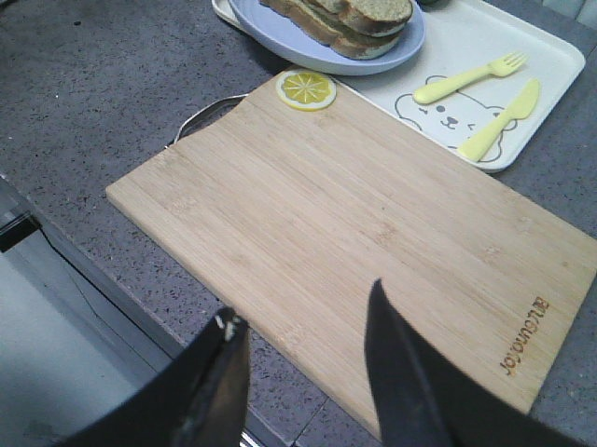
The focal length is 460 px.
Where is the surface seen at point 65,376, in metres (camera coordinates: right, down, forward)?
(-0.565, 0.404, 1.139)

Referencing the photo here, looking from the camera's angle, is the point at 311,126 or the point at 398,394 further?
the point at 311,126

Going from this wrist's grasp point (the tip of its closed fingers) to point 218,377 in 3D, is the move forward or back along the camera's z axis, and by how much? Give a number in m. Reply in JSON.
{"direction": "back", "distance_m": 0.030}

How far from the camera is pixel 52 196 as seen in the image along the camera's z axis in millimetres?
370

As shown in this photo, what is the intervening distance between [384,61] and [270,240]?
25.0 centimetres

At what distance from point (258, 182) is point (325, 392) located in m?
0.170

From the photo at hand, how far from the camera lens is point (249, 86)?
46.9 cm

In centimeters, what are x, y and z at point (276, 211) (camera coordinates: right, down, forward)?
(-1.5, -0.1, 36.3)

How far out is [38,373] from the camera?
1.137 meters

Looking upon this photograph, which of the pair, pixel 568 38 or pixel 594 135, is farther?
pixel 568 38

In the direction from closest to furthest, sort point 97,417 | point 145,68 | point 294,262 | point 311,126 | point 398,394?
point 398,394, point 294,262, point 311,126, point 145,68, point 97,417

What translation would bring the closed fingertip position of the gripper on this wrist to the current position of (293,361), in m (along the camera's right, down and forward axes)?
(-0.004, 0.067, 0.188)

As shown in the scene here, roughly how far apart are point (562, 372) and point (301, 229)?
211 millimetres

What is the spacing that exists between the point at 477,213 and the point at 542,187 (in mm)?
95

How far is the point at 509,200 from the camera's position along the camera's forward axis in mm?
393

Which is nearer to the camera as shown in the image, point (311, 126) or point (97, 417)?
point (311, 126)

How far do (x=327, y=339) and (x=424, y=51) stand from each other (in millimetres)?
370

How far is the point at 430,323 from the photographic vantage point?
0.321 metres

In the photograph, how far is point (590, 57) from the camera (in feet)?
1.855

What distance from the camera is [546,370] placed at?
310mm

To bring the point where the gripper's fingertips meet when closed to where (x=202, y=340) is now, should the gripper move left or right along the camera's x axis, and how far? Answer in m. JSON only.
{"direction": "left", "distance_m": 0.022}

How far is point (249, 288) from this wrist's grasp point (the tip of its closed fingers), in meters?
0.211

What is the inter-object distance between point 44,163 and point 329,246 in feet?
0.815

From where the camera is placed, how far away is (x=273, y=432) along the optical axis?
0.287 meters

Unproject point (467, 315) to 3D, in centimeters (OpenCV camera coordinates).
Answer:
(12.2, 7.3, 32.7)

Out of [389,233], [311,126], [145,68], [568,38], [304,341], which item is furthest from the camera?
[568,38]

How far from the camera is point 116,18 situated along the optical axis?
0.511 meters
